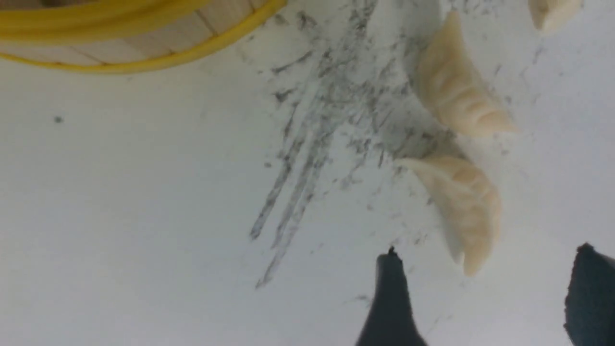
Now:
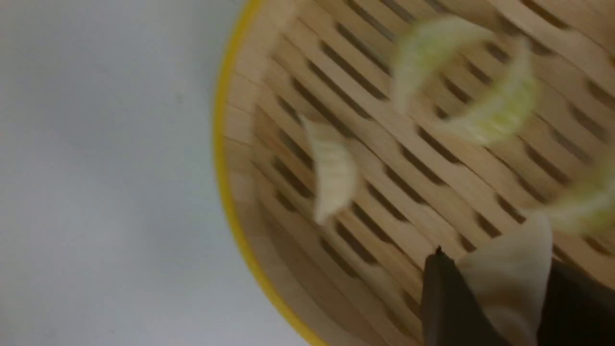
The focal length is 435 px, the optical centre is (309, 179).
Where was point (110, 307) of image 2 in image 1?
out of view
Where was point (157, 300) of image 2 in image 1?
out of view
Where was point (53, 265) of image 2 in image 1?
out of view
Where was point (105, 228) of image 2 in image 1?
out of view
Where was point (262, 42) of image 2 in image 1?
out of view
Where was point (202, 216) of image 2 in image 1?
out of view
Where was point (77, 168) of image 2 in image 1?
out of view
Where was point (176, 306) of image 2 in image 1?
out of view
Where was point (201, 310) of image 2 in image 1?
out of view
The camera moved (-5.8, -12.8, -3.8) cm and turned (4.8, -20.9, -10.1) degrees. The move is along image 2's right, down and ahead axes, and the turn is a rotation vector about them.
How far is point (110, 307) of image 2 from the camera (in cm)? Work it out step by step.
Same point in image 1: out of view, so can't triangulate
Depth by eye ~ 32.9 cm
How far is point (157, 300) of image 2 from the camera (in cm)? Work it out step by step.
Same point in image 1: out of view, so can't triangulate
Depth by eye ~ 31.4 cm
